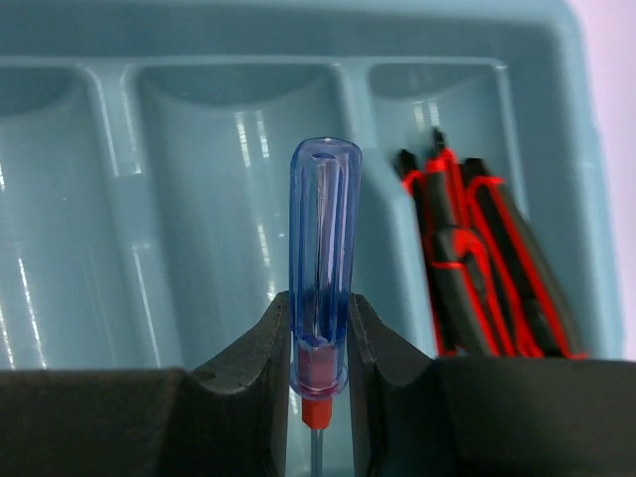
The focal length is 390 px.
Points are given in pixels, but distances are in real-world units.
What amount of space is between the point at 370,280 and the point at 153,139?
13.1cm

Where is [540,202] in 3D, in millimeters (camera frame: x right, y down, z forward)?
(140, -25, 249)

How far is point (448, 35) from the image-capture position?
0.208m

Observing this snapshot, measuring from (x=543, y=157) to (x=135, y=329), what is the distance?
246 millimetres

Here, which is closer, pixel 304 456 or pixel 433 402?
pixel 433 402

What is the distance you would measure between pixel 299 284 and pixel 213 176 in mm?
120

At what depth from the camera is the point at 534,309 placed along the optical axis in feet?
0.810

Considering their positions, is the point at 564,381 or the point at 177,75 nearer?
the point at 564,381

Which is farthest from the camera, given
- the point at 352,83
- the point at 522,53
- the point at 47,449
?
the point at 522,53

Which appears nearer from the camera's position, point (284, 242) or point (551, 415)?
point (551, 415)

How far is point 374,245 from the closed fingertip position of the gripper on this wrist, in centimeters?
7.0

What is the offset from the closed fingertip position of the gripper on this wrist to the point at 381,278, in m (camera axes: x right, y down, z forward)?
(0.033, -0.003, 0.060)

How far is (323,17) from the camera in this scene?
0.169 m

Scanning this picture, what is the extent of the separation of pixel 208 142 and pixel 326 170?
0.435 ft

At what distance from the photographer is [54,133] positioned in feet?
0.602

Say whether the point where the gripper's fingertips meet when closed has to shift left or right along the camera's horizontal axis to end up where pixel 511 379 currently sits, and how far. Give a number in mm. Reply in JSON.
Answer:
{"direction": "right", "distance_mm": 18}

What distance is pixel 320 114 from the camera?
218mm

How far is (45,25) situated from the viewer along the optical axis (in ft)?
0.449

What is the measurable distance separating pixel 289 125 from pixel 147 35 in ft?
0.301

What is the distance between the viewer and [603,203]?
9.17 inches

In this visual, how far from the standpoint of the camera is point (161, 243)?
0.510 feet

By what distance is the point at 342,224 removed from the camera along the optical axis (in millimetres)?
119

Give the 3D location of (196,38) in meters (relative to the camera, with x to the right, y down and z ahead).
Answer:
(-0.053, -0.085, 0.163)

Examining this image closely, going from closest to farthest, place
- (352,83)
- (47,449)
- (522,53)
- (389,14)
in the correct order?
(47,449) < (389,14) < (352,83) < (522,53)

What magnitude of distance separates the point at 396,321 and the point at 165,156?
0.148m

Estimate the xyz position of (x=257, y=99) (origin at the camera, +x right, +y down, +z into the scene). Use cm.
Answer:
(-3.7, -8.0, 22.1)

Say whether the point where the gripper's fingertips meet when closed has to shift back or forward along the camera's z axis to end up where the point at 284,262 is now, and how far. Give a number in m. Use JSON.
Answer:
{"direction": "forward", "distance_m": 0.088}
